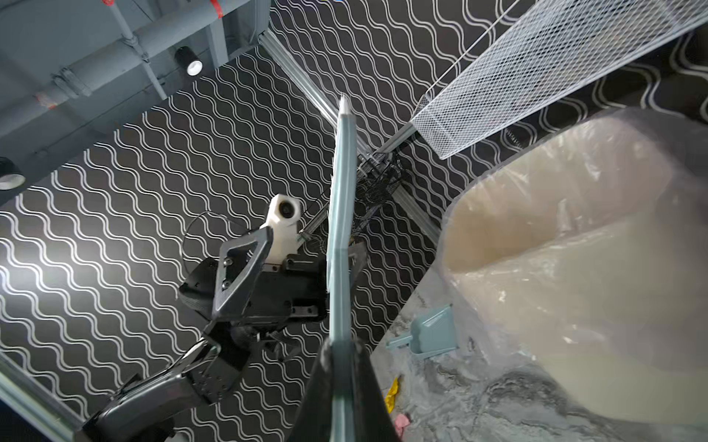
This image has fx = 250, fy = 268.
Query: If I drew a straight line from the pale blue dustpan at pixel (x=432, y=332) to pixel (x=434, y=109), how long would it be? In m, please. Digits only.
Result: 0.498
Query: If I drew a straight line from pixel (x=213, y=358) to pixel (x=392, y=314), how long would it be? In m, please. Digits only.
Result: 0.677
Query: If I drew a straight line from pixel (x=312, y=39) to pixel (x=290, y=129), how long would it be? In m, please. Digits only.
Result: 0.260
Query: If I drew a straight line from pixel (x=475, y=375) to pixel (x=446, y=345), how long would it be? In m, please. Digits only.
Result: 0.099
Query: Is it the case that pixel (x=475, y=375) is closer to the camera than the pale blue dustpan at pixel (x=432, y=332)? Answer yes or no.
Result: Yes.
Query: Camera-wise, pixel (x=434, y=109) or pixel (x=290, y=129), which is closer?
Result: pixel (x=434, y=109)
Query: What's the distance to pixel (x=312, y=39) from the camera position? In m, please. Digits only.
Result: 0.750
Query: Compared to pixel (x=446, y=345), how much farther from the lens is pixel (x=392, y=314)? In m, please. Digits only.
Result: 0.304
